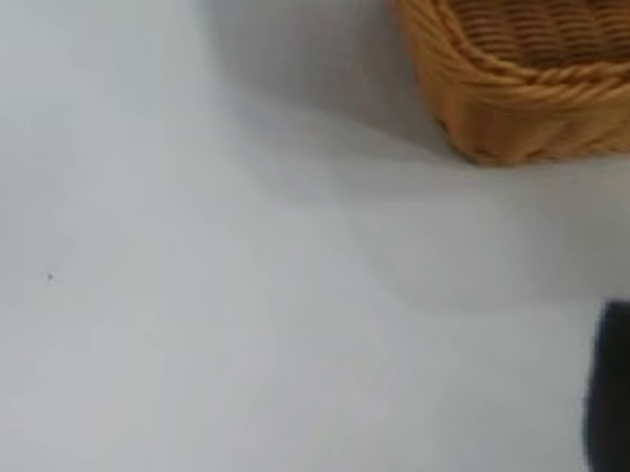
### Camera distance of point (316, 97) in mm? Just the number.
492

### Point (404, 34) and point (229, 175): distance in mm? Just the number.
98

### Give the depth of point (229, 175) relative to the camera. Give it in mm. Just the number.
461

